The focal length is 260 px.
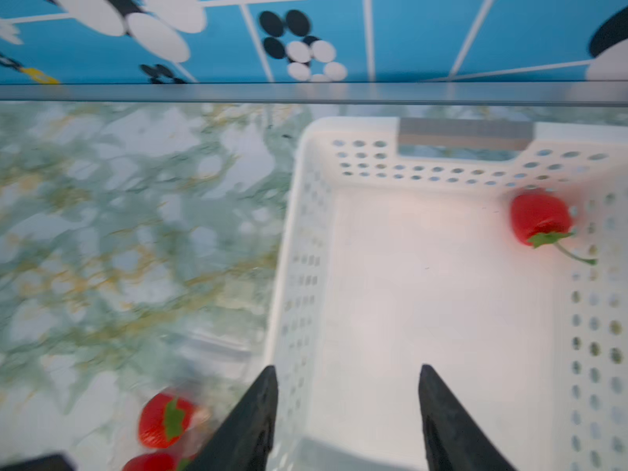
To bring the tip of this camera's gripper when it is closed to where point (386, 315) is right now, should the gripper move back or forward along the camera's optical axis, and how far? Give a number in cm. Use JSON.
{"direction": "forward", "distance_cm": 12.5}

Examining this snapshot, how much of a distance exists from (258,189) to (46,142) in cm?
28.4

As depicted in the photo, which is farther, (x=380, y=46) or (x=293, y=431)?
(x=380, y=46)

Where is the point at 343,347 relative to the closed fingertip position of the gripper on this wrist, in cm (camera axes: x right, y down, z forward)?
(1.6, 4.1, 12.9)

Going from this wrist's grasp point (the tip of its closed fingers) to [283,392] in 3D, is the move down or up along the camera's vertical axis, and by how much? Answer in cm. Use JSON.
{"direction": "down", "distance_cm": 5.0}

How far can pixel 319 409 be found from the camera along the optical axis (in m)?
0.221

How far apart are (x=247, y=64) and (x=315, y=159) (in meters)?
0.176

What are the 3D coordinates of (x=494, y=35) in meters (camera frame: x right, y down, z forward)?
(0.158, -0.163, 0.212)

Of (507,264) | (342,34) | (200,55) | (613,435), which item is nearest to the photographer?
(613,435)

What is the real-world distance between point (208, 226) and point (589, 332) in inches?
12.85

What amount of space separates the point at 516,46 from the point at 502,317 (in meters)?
0.223

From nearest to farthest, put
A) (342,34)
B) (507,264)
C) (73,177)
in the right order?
1. (507,264)
2. (342,34)
3. (73,177)

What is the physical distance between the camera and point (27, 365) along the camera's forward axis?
302mm

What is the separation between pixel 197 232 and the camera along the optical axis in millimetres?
279

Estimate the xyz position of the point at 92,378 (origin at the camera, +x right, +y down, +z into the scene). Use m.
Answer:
(-0.213, 0.129, 0.281)

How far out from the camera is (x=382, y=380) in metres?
0.213

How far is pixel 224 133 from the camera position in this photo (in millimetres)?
291

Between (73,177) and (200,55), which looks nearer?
(200,55)

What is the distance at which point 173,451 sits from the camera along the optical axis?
24.9cm

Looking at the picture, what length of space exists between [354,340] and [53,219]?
35.5 centimetres

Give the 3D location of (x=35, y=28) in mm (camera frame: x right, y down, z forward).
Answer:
(-301, -210, 318)

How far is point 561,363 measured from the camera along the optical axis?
18.3cm

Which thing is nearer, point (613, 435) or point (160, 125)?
point (613, 435)

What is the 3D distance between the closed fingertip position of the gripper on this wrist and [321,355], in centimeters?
14.1

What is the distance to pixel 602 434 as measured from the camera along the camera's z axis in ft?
0.498

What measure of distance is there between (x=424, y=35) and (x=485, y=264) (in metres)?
0.197

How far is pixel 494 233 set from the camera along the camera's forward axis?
0.209 meters
